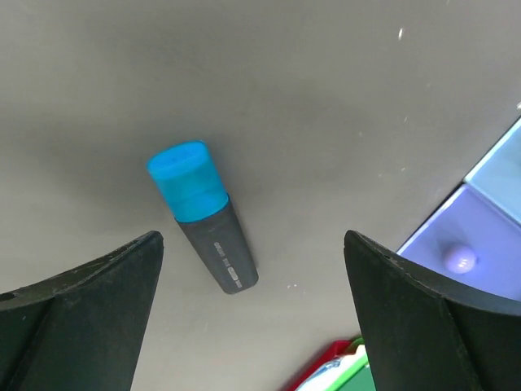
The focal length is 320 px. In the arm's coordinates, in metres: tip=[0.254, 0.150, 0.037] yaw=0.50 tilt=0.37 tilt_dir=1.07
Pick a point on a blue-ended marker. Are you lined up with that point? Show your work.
Blue-ended marker: at (183, 171)
Going straight down, the gripper lands at: (236, 204)
Gap right in the picture ~ -0.025 m
Gap up in the picture ~ 0.035 m
Picture right, in the arm's axes = (cos(yaw), sin(yaw)) = (cos(0.50), sin(0.50)) = (0.878, 0.479)
Picture up, in the arm's axes = (-sin(yaw), cos(yaw)) = (-0.479, 0.878)
Move = gap right * picture right + gap up * picture up = -0.025 * (0.878, 0.479) + 0.035 * (-0.479, 0.878) = (-0.039, 0.019) m
New position = tip + move = (0.254, 0.150) + (-0.039, 0.019) = (0.215, 0.169) m
Distance to move = sqrt((-0.039)**2 + 0.019**2) = 0.043 m
Lined up (within 0.02 m)? 0.043 >= 0.02, so no
